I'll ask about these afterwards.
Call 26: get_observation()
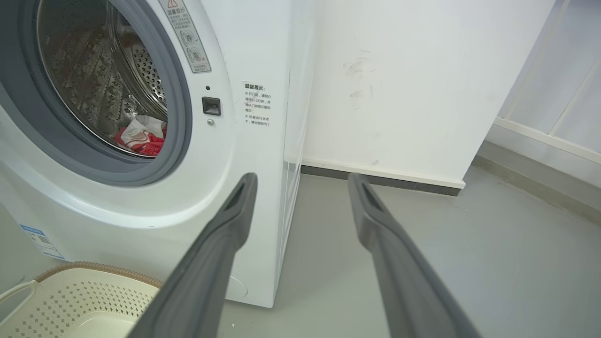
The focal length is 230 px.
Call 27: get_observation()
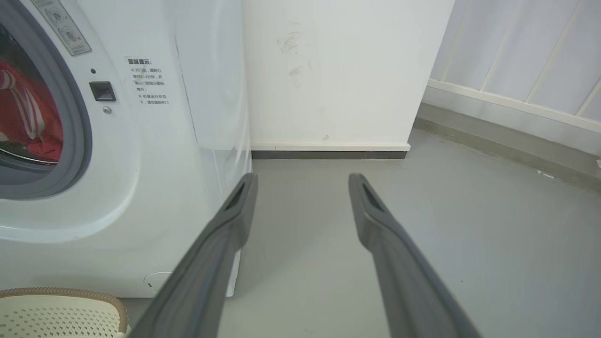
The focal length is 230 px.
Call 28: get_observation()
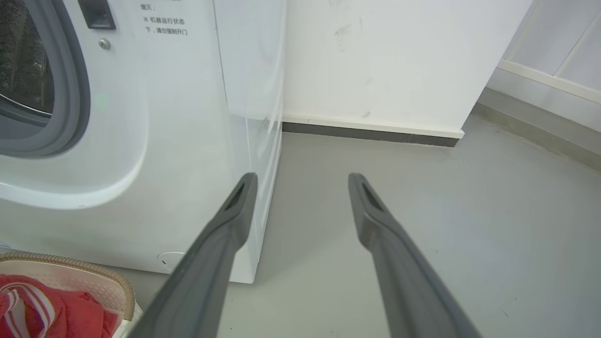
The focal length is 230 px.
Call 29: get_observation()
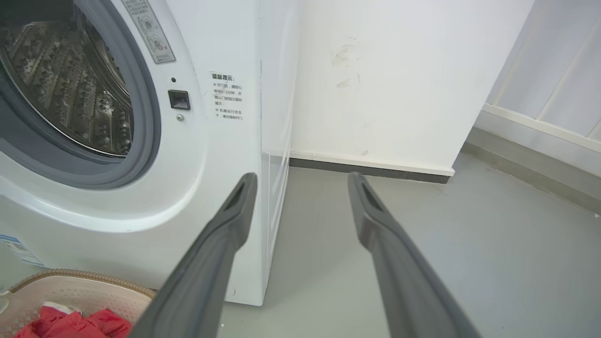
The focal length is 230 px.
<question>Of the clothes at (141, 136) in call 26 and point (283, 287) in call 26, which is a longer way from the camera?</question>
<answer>Point (283, 287) in call 26, it's more distant.</answer>
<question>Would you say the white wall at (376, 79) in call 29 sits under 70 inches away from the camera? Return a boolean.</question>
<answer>True</answer>
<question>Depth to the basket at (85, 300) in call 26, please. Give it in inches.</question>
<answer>I'd estimate 18.2 inches.</answer>
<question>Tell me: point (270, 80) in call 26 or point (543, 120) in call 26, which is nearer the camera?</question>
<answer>The nearer one is point (270, 80) in call 26.</answer>
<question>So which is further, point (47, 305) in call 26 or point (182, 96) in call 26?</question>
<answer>Probably point (47, 305) in call 26.</answer>
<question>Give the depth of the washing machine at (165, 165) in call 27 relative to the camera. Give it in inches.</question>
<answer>11.6 inches, roughly.</answer>
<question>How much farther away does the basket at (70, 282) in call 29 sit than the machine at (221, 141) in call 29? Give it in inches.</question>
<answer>by 5.6 inches</answer>
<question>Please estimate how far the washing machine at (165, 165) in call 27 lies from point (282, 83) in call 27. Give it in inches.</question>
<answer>approx 24.6 inches</answer>
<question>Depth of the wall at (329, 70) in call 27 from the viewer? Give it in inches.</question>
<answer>31.8 inches from the camera.</answer>
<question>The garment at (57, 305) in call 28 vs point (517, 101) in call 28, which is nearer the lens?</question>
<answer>I'd say the garment at (57, 305) in call 28.</answer>
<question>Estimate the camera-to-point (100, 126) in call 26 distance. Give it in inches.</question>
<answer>22.3 inches from the camera.</answer>
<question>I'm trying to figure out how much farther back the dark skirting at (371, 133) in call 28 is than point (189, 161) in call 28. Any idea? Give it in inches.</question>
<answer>It's 25.1 inches farther away.</answer>
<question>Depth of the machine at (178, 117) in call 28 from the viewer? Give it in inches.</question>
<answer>Its depth is about 8.1 inches.</answer>
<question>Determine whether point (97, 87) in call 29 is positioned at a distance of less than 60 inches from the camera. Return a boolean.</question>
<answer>True</answer>
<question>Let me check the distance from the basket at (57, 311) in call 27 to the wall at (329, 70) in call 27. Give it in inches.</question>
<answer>They're about 36.3 inches apart.</answer>
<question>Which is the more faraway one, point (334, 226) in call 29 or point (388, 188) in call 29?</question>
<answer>That's point (388, 188) in call 29.</answer>
